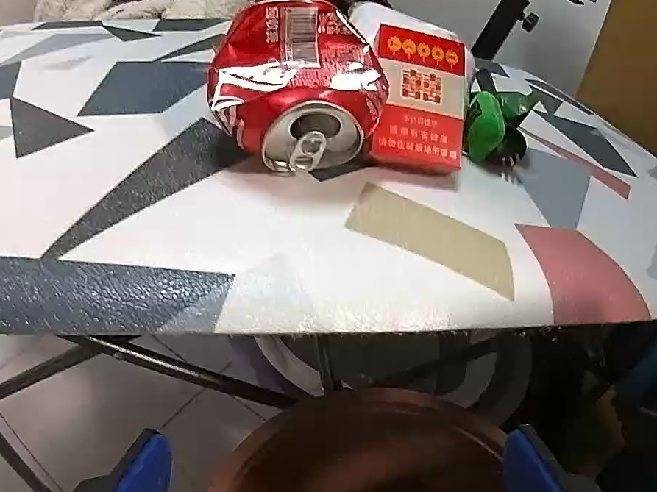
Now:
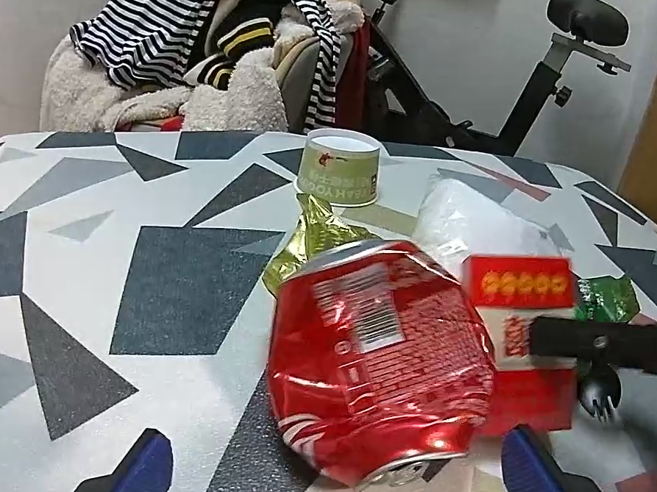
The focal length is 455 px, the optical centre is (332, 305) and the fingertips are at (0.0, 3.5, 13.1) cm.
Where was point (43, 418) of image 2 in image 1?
[14, 149]
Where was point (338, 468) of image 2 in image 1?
[249, 131]
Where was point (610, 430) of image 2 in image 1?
[510, 185]
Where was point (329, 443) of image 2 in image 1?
[246, 107]
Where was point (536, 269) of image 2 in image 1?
[434, 43]
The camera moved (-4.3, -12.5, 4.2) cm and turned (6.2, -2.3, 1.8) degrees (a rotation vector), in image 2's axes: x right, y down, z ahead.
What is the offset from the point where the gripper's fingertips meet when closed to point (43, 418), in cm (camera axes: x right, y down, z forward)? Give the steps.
Match in image 1: (14, 149)
Lens distortion: too large to triangulate
Depth by eye ≈ 19.5 cm
Right of the camera ≈ -15.0 cm
Down from the camera ≈ 5.8 cm
From the fingertips = (right, down, depth) - fingertips = (-15.0, 5.8, 19.5) - (0.0, 3.5, 13.1) = (-15.0, 2.3, 6.4) cm
Is that point where the fingertips would close? no
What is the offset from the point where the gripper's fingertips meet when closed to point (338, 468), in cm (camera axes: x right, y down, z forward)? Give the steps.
Match in image 1: (249, 131)
Lens distortion: too large to triangulate
Depth by eye ≈ 17.8 cm
Right of the camera ≈ 0.2 cm
Down from the camera ≈ 6.7 cm
From the fingertips = (right, down, depth) - fingertips = (0.2, 6.7, 17.8) - (0.0, 3.5, 13.1) = (0.2, 3.2, 4.7) cm
Is that point where the fingertips would close? no
